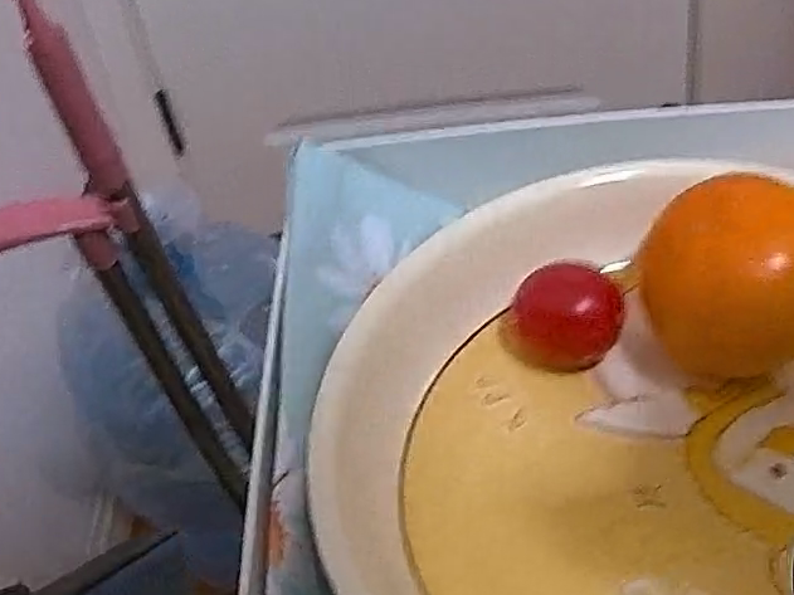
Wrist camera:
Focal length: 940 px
Input: which is tinier in reality, the orange fruit at (739,262) or the red fruit at (564,318)?
Output: red fruit
Input: The orange fruit at (739,262) stays where it is. Does the red fruit at (564,318) need to be moved left or right to reach it?
Output: right
